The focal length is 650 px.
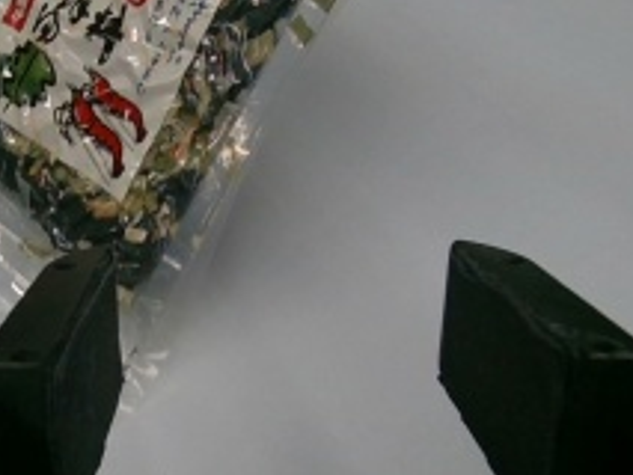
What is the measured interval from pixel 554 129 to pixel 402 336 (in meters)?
0.137

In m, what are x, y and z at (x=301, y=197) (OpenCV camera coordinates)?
(-0.007, -0.018, 0.286)

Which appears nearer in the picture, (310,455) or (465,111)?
(310,455)

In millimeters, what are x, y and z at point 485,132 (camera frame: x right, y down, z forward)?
(77, -49, 312)

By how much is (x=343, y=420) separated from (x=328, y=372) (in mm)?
18

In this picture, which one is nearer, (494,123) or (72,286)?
(72,286)

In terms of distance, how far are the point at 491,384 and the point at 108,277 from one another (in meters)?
0.057

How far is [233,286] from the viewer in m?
0.255

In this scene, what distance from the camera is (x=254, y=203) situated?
284mm

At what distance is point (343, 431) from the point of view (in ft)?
0.711

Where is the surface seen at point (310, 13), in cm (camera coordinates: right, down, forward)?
(-0.2, -7.0, 20.5)

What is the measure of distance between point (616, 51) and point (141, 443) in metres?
0.300

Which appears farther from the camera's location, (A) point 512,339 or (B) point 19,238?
(B) point 19,238

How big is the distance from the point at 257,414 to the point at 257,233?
8.1 centimetres

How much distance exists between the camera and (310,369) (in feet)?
0.760

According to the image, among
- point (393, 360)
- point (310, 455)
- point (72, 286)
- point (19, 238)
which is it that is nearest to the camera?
point (72, 286)

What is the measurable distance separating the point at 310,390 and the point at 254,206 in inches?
3.57

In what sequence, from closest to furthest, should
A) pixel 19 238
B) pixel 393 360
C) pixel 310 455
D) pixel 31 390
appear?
pixel 31 390
pixel 310 455
pixel 393 360
pixel 19 238

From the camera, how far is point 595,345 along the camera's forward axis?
0.244ft

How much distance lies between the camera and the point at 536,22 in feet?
1.213

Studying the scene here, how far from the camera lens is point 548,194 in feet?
0.942

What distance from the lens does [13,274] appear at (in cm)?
25.7

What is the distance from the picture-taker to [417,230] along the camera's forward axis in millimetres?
274
